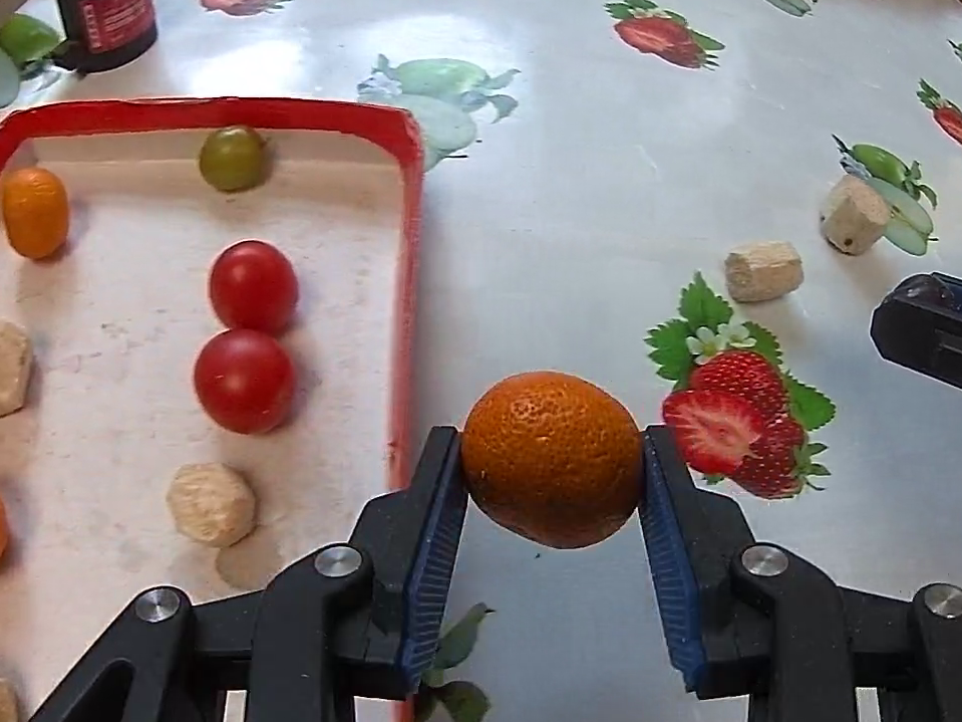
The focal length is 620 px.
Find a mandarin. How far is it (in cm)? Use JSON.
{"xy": [553, 458], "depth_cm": 10.5}
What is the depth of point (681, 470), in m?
0.11
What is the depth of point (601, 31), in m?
0.36
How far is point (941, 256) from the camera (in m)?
0.30
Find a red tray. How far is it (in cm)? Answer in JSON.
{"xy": [411, 228], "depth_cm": 20.2}
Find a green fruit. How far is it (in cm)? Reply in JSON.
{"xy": [235, 158], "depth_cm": 21.9}
